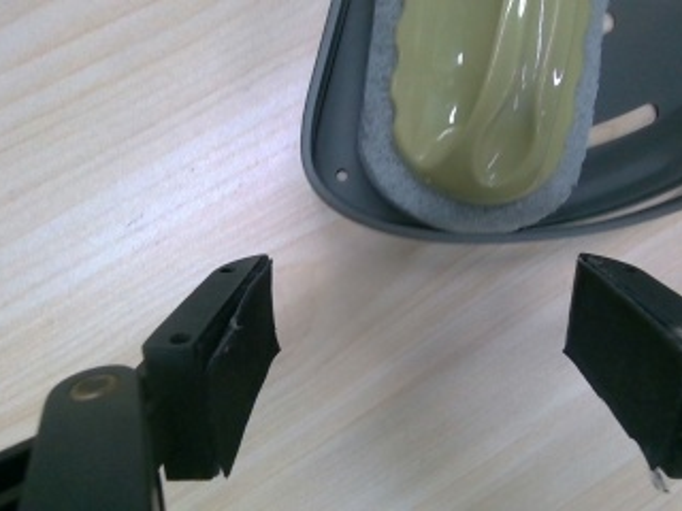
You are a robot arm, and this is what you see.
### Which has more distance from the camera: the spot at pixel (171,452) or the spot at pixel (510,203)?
The spot at pixel (510,203)

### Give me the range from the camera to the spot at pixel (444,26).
13.1 centimeters

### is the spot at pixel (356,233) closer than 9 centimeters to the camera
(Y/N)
N

